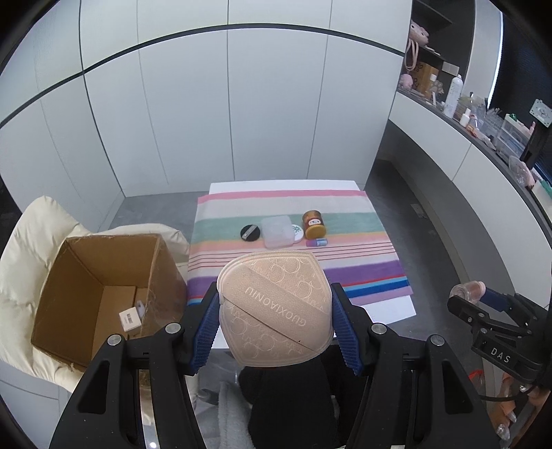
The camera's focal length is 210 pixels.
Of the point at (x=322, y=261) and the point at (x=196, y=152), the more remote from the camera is the point at (x=196, y=152).
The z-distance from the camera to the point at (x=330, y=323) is 0.111 m.
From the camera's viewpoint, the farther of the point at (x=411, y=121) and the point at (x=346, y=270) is the point at (x=411, y=121).
